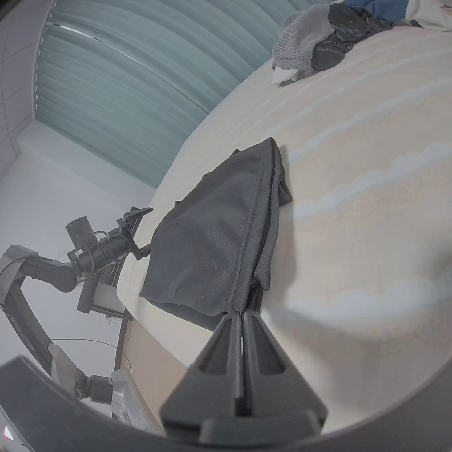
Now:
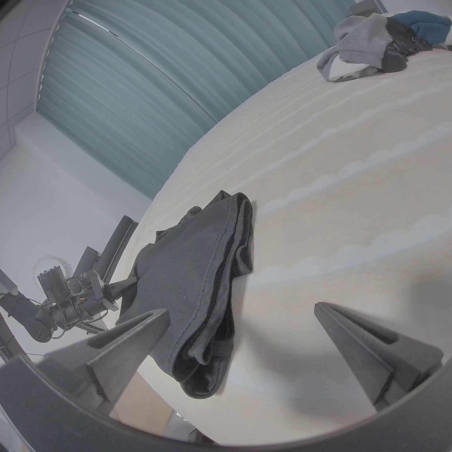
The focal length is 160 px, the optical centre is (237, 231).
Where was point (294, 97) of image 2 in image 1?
[250, 102]
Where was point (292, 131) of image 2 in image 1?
[230, 147]
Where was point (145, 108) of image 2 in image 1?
[140, 105]
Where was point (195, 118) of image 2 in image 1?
[189, 110]
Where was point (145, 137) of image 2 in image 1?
[143, 131]
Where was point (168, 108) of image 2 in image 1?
[162, 103]
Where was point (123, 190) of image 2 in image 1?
[128, 182]
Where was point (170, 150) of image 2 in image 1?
[168, 142]
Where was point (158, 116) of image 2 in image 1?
[153, 111]
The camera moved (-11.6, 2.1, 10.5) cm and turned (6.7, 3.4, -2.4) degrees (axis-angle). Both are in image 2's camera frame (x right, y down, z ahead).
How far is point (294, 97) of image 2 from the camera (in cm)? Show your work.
In image 1: (250, 102)
Lens distortion: too large to triangulate
Estimated depth ~ 31.8 cm
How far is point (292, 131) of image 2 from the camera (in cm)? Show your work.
In image 1: (230, 147)
Lens distortion: too large to triangulate
Estimated depth ~ 22.3 cm
